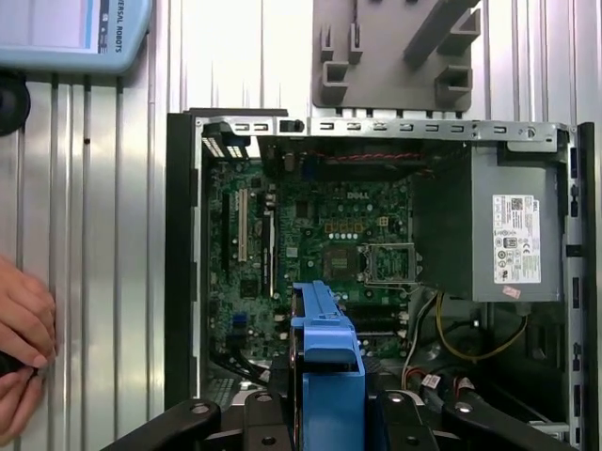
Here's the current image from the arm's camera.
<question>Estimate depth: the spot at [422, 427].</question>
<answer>9.7 cm</answer>
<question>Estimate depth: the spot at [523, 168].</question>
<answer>32.7 cm</answer>
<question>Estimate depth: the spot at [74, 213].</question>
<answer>46.3 cm</answer>
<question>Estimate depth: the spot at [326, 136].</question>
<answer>30.4 cm</answer>
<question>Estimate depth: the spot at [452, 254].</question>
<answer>36.0 cm</answer>
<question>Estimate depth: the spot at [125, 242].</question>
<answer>46.6 cm</answer>
